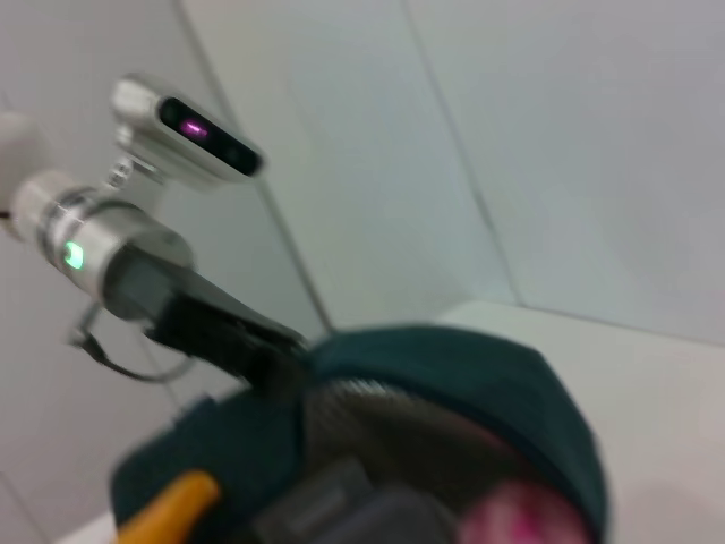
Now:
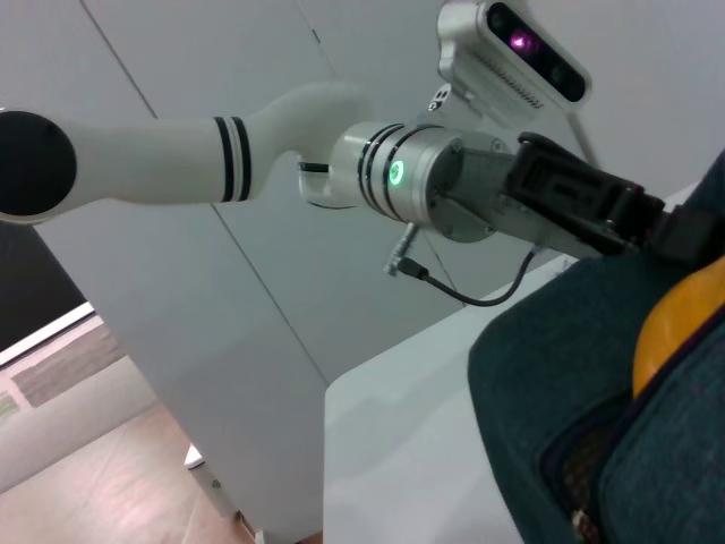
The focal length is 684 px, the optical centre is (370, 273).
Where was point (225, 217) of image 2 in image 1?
out of view
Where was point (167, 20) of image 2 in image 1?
out of view
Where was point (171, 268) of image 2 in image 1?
out of view
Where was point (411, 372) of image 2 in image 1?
out of view
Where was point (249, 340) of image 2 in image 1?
out of view
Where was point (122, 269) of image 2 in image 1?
out of view
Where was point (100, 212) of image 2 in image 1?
out of view
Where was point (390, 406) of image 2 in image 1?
out of view
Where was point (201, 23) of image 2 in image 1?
out of view
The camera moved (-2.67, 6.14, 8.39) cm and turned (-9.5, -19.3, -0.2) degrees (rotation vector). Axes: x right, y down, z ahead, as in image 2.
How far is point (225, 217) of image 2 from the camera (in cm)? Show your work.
Same point in image 1: out of view, so can't triangulate
Estimated depth ≈ 136.7 cm
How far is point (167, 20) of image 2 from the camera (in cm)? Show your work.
Same point in image 1: out of view, so can't triangulate
Estimated depth ≈ 120.6 cm
